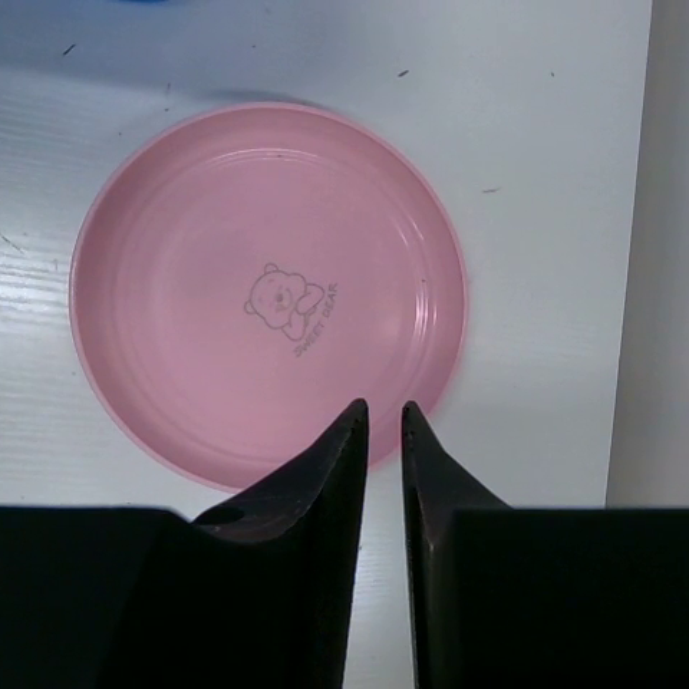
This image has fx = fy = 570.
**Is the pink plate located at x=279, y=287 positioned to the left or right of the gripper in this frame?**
It's left for the pink plate located at x=279, y=287.

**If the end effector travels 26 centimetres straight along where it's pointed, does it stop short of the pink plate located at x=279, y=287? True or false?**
false

